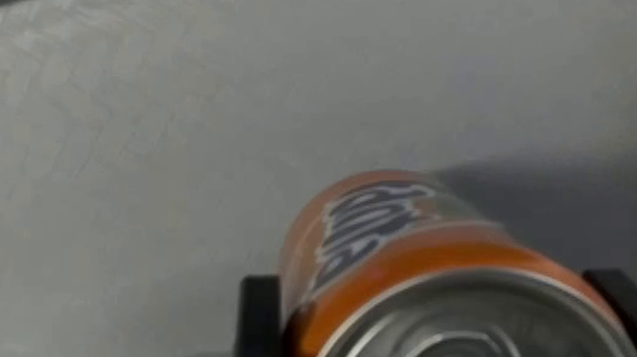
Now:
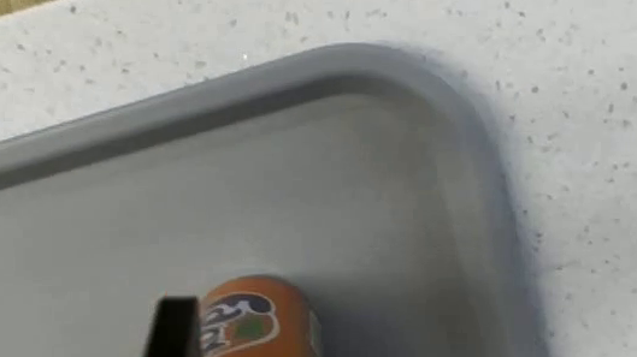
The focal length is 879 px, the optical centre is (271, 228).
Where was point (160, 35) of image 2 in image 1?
out of view
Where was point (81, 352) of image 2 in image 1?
[125, 245]
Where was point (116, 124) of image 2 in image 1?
out of view
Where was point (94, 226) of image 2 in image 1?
[150, 57]
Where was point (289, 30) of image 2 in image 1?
out of view
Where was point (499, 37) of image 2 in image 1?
out of view
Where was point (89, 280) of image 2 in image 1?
[140, 138]
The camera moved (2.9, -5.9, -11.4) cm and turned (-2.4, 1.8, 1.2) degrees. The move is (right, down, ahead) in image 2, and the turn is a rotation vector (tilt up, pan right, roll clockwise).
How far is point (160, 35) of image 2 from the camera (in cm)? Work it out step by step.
Match in image 1: out of view, so can't triangulate
Depth by eye ≈ 34.8 cm
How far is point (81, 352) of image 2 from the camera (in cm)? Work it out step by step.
Match in image 1: (125, 245)
Lens distortion: small
With the camera's turn undone = (125, 245) rotated by (2.4, -1.8, -1.2) degrees = (96, 212)
Parallax in y = 212 − 352 = -140 px
Pixels from centre = 212 − 228 = -16 px
Depth = (focal length × move down − pixels from centre × move ahead) / parallax = (879 × (-5.9) − (-16) × (-11.4)) / (-140) = (-5186.1 − 182.4) / (-140) = -5368.5 / (-140) = 38.3 cm
